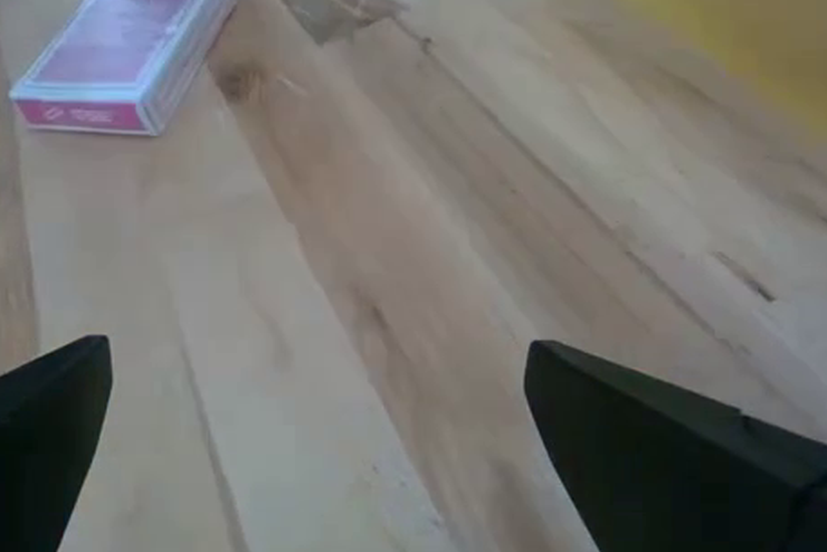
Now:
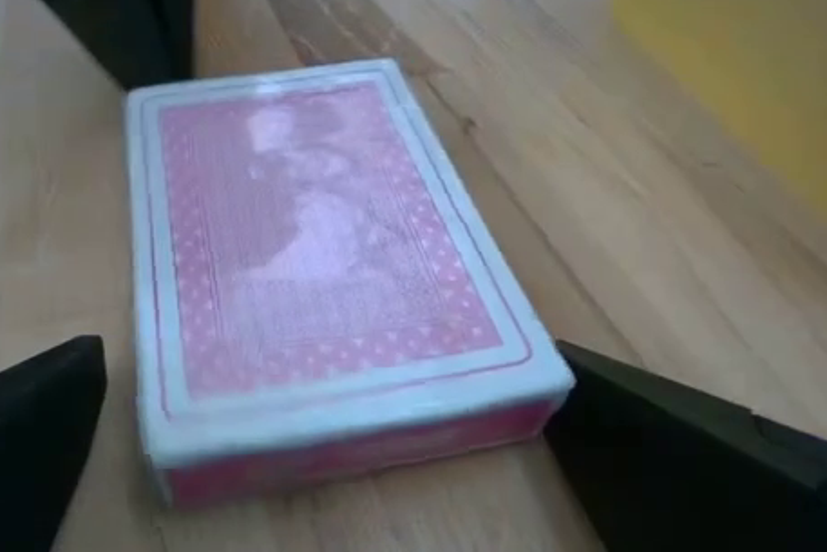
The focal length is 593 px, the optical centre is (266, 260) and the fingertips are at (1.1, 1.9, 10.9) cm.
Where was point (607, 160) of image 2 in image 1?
[527, 45]
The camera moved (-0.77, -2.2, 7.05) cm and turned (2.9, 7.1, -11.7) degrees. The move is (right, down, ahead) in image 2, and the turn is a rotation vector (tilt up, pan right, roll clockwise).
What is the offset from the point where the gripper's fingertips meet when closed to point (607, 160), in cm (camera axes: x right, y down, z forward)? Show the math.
Match in image 1: (527, 45)
Lens distortion: small
Without the rotation = (527, 45) rotated by (-2.9, -7.1, 11.7) degrees = (473, 134)
Parallax in x = 473 - 607 = -134 px
Pixels from centre = 473 - 266 = 207 px
Depth = (focal length * move right - pixels from centre * move ahead) / parallax = (593 * (-0.77) - 207 * 7.05) / (-134) = (-456.61 - 1459.35) / (-134) = -1915.96 / (-134) = 14.3 cm
Right of the camera = (x - centre x) * depth / focal length = (607 - 266) * 14.3 / 593 = 8.2 cm
Down from the camera = (y - centre y) * depth / focal length = (160 - 260) * 14.3 / 593 = -2.4 cm
Offset = (right, down, depth) - fingertips = (8.2, -2.4, 14.3) - (1.1, 1.9, 10.9) = (7.1, -4.3, 3.4) cm
If I closed now, would that point be between the fingertips? no
